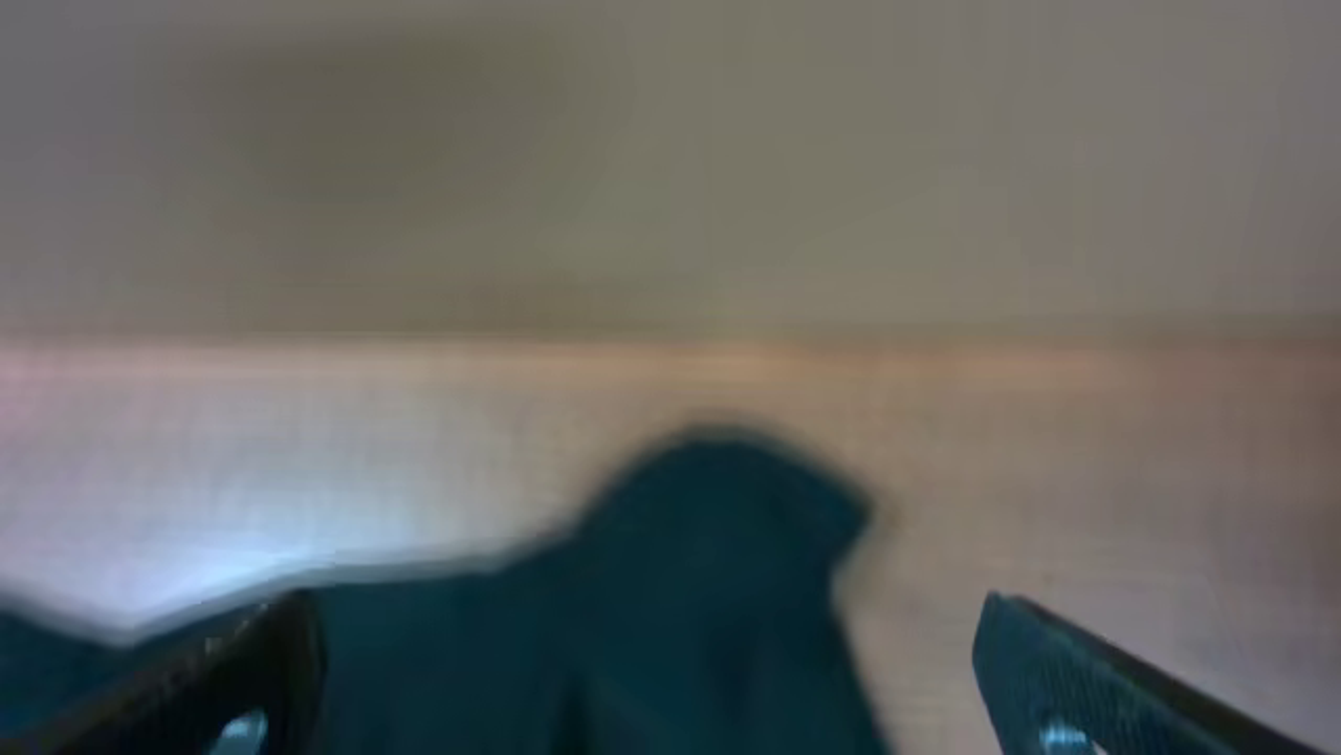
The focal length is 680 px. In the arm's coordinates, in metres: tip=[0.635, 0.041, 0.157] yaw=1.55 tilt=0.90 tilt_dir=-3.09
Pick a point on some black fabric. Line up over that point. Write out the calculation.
Black fabric: at (650, 640)
Spot straight below the gripper: (704, 680)
Offset right in the image ≈ -0.019 m
Offset up in the image ≈ 0.013 m
Image right, in the arm's axes = (cos(yaw), sin(yaw)) = (cos(1.55), sin(1.55)) = (0.021, 1.000)
Image up, in the arm's axes = (-sin(yaw), cos(yaw)) = (-1.000, 0.021)
Move = offset right · image right + offset up · image up = -0.019 · (0.021, 1.000) + 0.013 · (-1.000, 0.021) = (-0.013, -0.019) m
Goal = tip + move = (0.635, 0.041) + (-0.013, -0.019) = (0.622, 0.022) m
Length of the move = √((-0.013)² + (-0.019)²) = 0.023 m
Lined up to begin with (within 0.02 m)? 0.023 ≥ 0.02, so no
